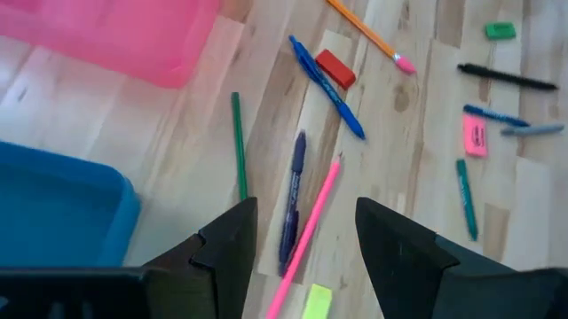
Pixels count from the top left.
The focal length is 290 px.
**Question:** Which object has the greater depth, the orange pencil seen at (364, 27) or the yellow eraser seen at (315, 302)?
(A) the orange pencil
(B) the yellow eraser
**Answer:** A

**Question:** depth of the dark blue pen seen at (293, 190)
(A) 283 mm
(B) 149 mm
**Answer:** A

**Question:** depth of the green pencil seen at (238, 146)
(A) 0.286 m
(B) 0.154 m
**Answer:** A

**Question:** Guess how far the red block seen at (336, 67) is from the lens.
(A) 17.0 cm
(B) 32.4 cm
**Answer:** B

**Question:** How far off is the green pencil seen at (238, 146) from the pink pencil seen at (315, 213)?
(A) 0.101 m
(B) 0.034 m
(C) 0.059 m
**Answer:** A

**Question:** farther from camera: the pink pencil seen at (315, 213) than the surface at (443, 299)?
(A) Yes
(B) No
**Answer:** A

